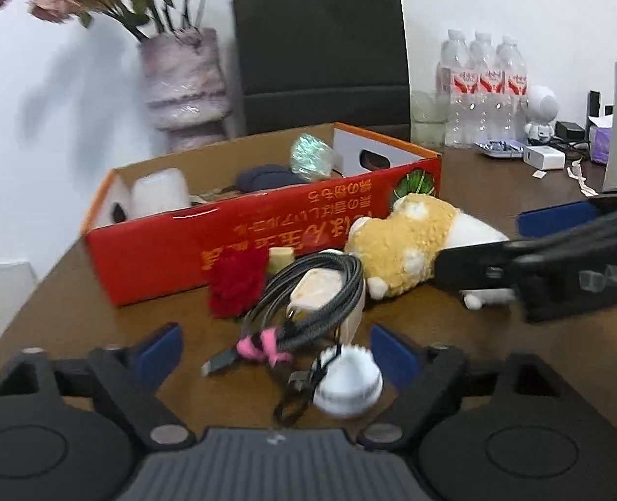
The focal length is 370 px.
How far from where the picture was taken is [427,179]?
327 millimetres

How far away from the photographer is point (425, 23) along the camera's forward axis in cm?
54.4

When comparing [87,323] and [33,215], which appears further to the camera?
[33,215]

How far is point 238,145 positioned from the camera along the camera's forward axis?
465 mm

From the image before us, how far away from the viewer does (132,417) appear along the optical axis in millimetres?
62

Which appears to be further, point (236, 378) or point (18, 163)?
point (18, 163)

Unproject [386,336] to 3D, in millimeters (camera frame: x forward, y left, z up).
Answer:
(134, -30, -32)

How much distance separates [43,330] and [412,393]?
29.8cm

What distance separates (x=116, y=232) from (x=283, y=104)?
342 mm

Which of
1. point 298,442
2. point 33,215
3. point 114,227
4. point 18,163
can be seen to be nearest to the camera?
point 298,442

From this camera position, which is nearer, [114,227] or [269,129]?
[114,227]

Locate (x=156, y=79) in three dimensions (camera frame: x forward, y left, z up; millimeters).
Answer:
(444, 210, 240)

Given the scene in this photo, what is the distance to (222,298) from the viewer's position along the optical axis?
0.239 m

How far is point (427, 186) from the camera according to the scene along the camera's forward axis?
0.332 m

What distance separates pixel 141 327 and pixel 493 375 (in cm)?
24.0

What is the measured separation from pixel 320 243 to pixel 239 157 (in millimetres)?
224

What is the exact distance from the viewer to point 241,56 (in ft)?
1.500

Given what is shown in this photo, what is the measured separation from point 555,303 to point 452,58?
59.8cm

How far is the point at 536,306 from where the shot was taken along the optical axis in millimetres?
110

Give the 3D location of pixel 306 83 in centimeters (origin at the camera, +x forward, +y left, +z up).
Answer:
(48.8, 0.0, 23.9)

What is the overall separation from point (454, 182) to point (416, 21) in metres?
0.326

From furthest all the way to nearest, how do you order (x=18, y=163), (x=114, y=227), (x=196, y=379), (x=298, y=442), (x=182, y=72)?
1. (x=18, y=163)
2. (x=182, y=72)
3. (x=114, y=227)
4. (x=196, y=379)
5. (x=298, y=442)

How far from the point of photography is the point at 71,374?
0.076 m
